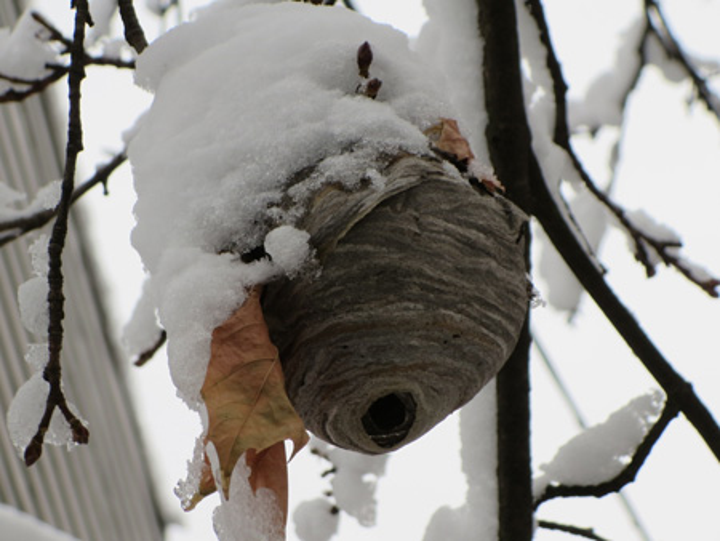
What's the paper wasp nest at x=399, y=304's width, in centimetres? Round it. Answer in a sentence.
The paper wasp nest at x=399, y=304 is roughly 23cm across.
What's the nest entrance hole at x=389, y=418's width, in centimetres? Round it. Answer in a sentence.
The nest entrance hole at x=389, y=418 is roughly 5cm across.
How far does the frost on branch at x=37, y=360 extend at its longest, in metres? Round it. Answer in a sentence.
In real life, the frost on branch at x=37, y=360 is about 0.18m long.
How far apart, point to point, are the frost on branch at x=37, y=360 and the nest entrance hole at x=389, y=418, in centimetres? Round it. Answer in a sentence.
A straight line from the frost on branch at x=37, y=360 to the nest entrance hole at x=389, y=418 would be 30cm long.
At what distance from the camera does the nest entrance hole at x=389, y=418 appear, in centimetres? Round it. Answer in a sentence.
The range from the camera to the nest entrance hole at x=389, y=418 is 114cm.
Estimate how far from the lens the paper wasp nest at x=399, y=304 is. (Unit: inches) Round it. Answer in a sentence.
The paper wasp nest at x=399, y=304 sits 43in from the camera.
